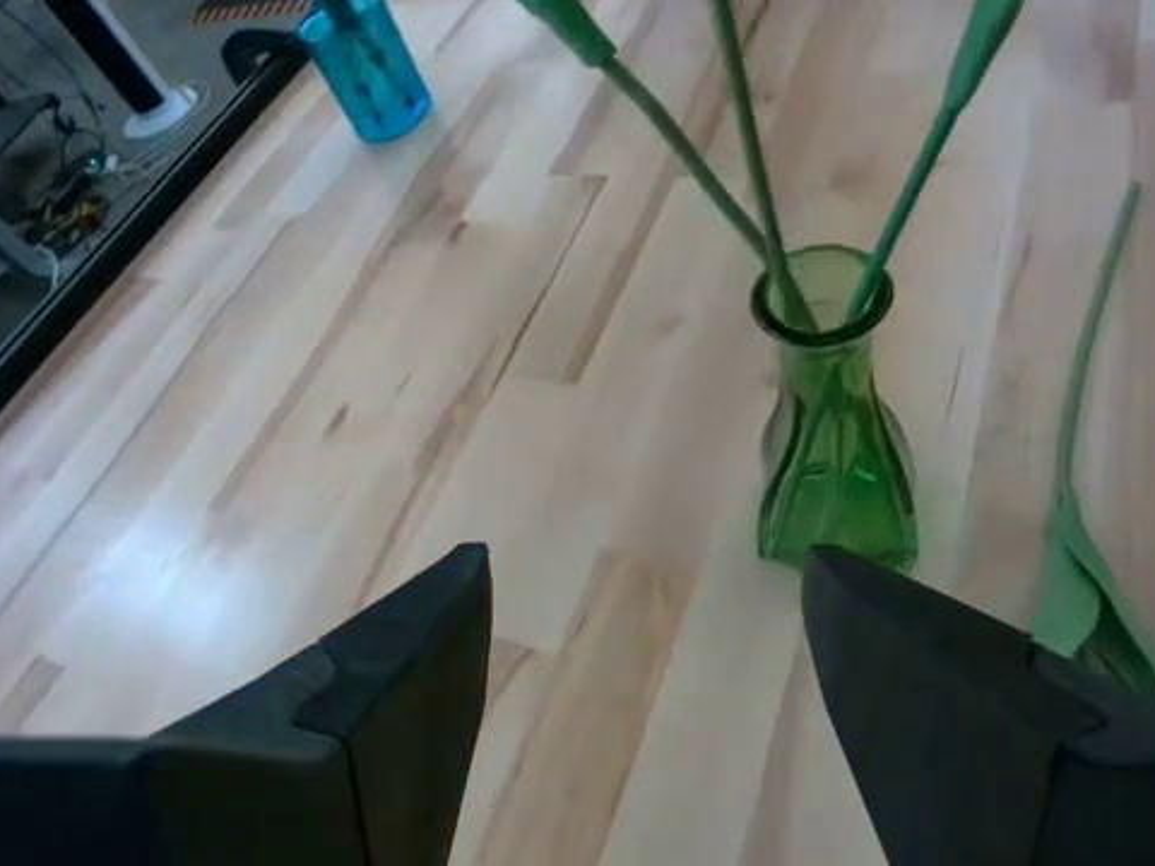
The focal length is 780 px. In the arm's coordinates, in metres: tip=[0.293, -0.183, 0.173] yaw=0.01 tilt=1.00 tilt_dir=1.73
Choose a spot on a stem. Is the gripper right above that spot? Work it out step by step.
Stem: pixel (800, 311)
Going straight down, the gripper lands at: (740, 821)
Offset right in the picture ≈ 0.036 m
Offset up in the picture ≈ 0.101 m
Picture right, in the arm's axes = (cos(yaw), sin(yaw)) = (cos(0.01), sin(0.01)) = (1.000, 0.010)
Picture up, in the arm's axes = (-sin(yaw), cos(yaw)) = (-0.010, 1.000)
Move = offset right × picture right + offset up × picture up = 0.036 × (1.000, 0.010) + 0.101 × (-0.010, 1.000) = (0.035, 0.101) m
New position = tip + move = (0.293, -0.183) + (0.035, 0.101) = (0.328, -0.082) m
Distance to move = √(0.035² + 0.101²) = 0.107 m
Lined up (within 0.02 m)? 0.107 ≥ 0.02, so no
